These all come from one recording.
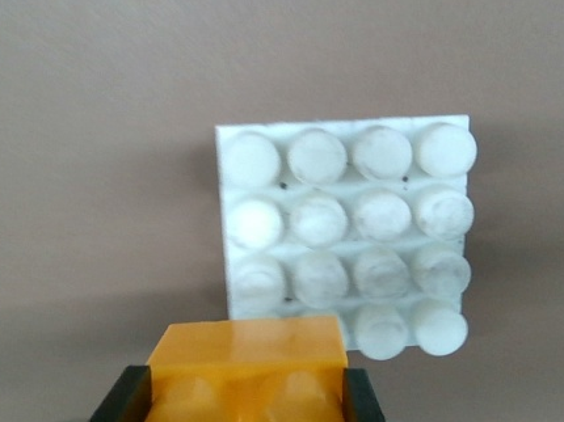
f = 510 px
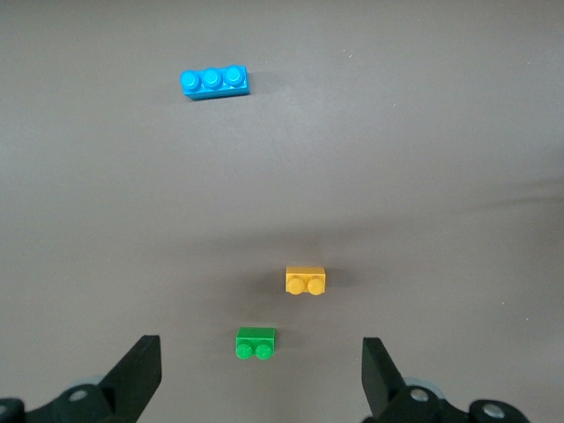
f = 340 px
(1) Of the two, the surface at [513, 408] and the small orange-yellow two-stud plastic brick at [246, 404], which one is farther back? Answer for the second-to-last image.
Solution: surface at [513, 408]
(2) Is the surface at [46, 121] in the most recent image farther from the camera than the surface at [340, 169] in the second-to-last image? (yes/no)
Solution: Yes.
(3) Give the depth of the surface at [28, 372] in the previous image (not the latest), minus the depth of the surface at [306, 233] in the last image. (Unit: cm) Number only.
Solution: -28.0
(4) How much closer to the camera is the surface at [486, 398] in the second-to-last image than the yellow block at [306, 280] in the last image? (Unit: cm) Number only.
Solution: 23.7
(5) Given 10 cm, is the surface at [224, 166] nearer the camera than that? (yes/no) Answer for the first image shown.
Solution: No.
